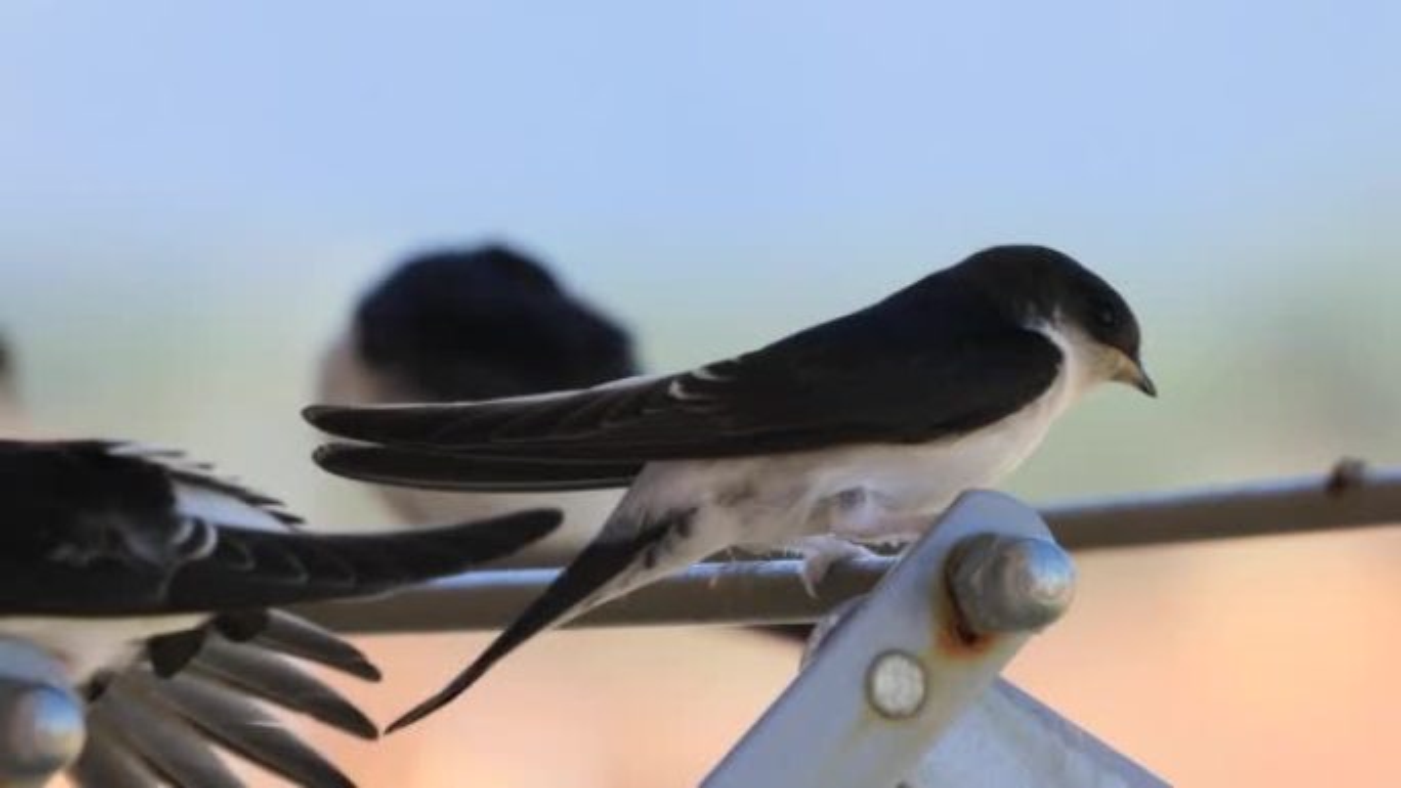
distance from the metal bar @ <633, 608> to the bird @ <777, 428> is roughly 7.5cm
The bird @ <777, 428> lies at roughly 46.4cm from the camera.
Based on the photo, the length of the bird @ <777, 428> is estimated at 11.9cm.
